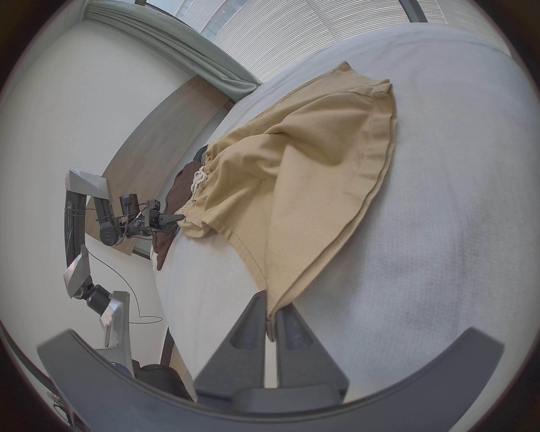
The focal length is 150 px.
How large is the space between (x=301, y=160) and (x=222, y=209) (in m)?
0.12

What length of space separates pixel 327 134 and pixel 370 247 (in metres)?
0.11

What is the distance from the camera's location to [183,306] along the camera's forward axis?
209 mm

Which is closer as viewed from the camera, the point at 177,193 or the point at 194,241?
the point at 194,241

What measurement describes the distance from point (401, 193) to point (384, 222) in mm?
26

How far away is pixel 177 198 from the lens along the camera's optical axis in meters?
0.47

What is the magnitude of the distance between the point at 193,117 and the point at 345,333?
1340 millimetres

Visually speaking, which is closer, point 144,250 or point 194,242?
point 194,242

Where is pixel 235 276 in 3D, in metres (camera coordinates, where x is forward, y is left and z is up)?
(0.158, 0.038, -0.069)

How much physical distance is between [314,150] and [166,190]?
3.313ft

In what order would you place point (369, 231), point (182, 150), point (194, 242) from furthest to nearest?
point (182, 150) > point (194, 242) > point (369, 231)

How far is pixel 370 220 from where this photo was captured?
91 millimetres

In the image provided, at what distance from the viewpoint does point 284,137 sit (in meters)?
0.15

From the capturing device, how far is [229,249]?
7.35 inches

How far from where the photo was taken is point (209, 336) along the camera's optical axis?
5.40 inches

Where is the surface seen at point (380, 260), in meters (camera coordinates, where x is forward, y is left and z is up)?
(0.073, -0.069, -0.027)

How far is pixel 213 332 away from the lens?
0.449 feet

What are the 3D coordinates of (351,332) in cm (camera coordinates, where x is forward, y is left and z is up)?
(6.3, -4.8, -6.6)

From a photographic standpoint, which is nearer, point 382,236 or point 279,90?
point 382,236

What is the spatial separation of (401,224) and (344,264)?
4.7 centimetres

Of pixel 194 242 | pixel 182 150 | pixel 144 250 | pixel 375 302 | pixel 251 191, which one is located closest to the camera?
pixel 375 302

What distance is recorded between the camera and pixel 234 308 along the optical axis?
13.7 centimetres

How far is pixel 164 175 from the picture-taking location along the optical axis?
0.81 meters
